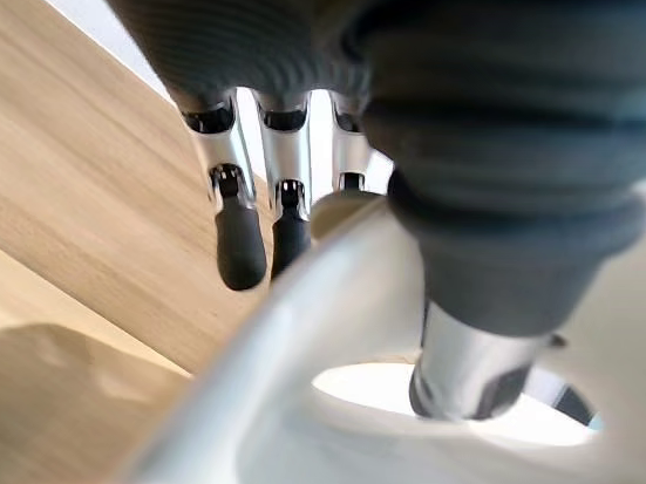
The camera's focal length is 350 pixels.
Q: Going by depth from the camera, is the spot at column 123, row 111 the nearer one relative to the spot at column 530, row 469? True or false?
A: False
Q: From the camera's point of view, is the spot at column 325, row 329 or the spot at column 580, row 82 farther away?
A: the spot at column 325, row 329
Q: The spot at column 22, row 381 is how far from the camera in centimeters?
A: Around 6.8 centimetres.
